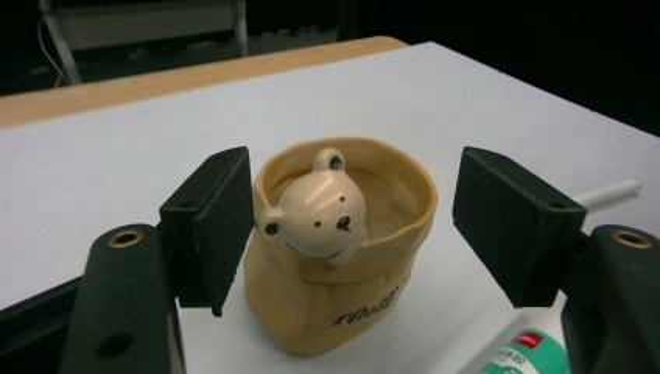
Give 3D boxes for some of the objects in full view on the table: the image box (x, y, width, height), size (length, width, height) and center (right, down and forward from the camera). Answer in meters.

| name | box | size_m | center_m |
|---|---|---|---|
| tan bear pot | [244, 137, 193, 217] | [0.081, 0.073, 0.105] | [0.004, 0.021, 0.156] |

